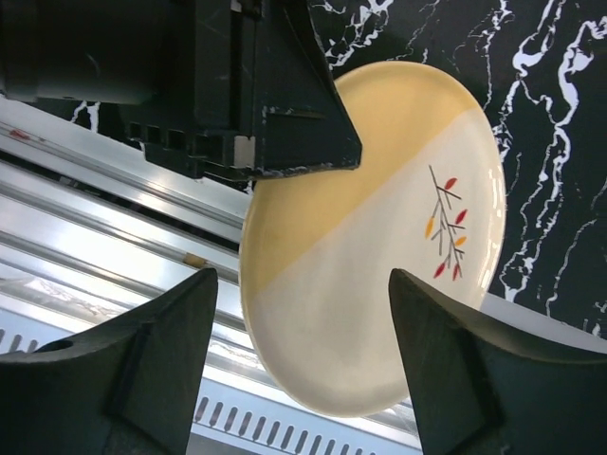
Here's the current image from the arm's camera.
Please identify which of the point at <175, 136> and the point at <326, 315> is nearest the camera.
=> Comparing the point at <175, 136> and the point at <326, 315>, the smaller distance from the camera belongs to the point at <175, 136>.
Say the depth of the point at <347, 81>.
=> The point at <347, 81> is at a depth of 18.6 cm.
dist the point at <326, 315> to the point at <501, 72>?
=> As the crow flies, the point at <326, 315> to the point at <501, 72> is 23.4 cm.
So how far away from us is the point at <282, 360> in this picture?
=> Looking through the camera, the point at <282, 360> is about 18.6 cm away.
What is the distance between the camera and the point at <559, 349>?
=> In camera coordinates, the point at <559, 349> has a depth of 7.2 cm.
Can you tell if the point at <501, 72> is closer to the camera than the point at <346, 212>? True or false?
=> false
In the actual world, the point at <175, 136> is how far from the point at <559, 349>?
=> The segment joining the point at <175, 136> and the point at <559, 349> has a length of 11.7 cm.
